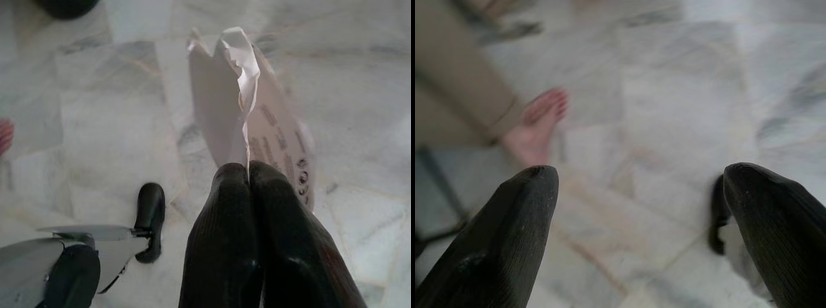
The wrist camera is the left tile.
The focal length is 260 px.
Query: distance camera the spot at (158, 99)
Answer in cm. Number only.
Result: 72.1
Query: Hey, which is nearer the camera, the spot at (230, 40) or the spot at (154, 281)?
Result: spot at (230, 40)
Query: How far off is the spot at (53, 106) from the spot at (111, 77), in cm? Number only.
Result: 20.8
